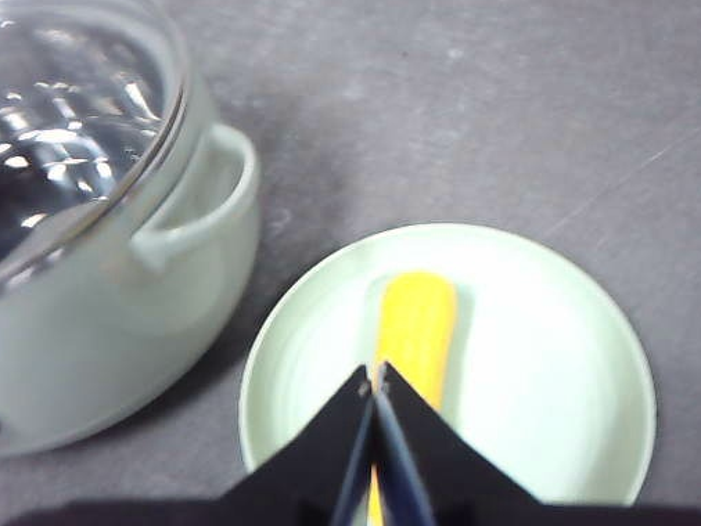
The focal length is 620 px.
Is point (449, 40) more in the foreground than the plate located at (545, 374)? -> No.
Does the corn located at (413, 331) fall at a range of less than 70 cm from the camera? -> Yes.
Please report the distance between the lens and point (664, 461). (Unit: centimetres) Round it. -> Close to 29 cm.
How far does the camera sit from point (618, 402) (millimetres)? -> Approximately 302 mm.
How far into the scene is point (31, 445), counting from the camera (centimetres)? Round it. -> Maybe 30 cm.
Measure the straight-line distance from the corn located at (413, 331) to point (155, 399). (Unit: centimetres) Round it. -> Straight line: 15 cm.
